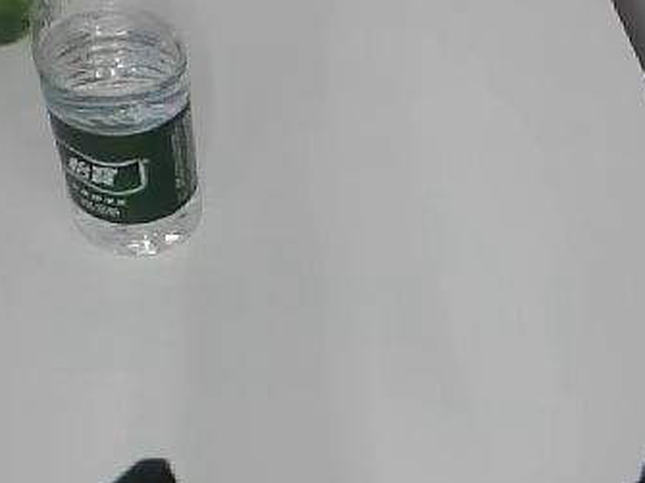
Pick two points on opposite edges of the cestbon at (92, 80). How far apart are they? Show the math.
Actual span ≈ 6.0 cm
Edge pixels: (40, 91), (187, 61)
Span in pixels = √((187 − 40)² + (91 − 61)²) = 150 px
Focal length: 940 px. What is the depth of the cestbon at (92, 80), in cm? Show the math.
Distance from the camera = focal length × actual span / span in pixels = 940 × 6.0 / 150 = 37.6 cm
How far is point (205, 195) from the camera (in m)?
0.476
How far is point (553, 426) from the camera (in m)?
0.411
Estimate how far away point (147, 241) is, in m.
0.445
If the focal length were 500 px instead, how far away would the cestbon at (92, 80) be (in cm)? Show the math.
Distance from the camera = focal length × actual span / span in pixels = 500 × 6.0 / 150 = 20.0 cm
